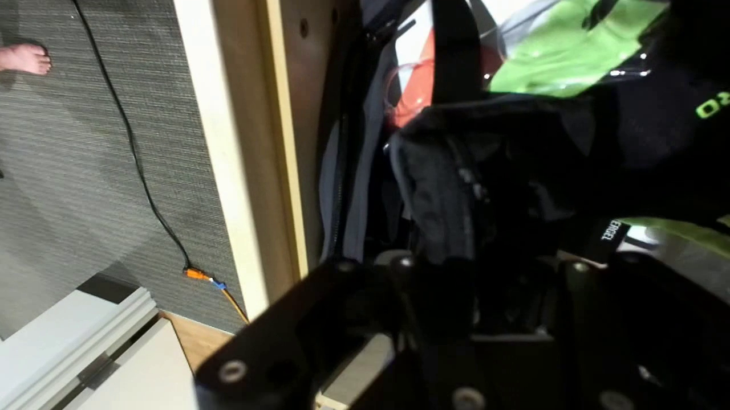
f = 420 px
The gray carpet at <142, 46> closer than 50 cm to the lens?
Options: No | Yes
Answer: No
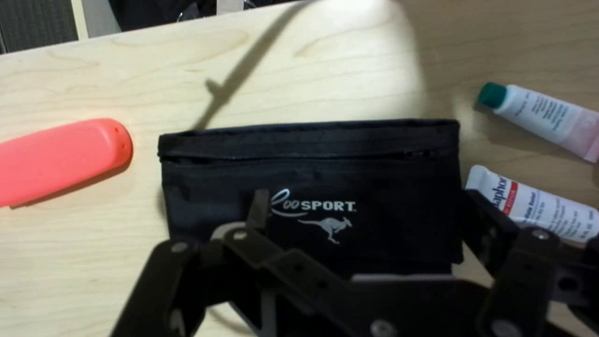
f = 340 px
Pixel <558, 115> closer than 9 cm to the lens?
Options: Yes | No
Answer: No
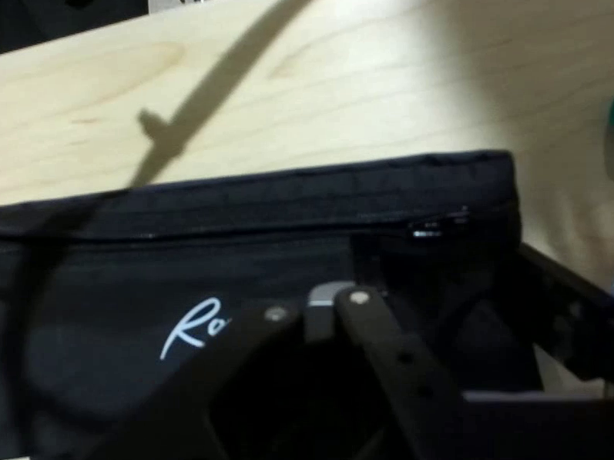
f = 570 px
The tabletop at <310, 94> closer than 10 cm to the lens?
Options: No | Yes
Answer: No
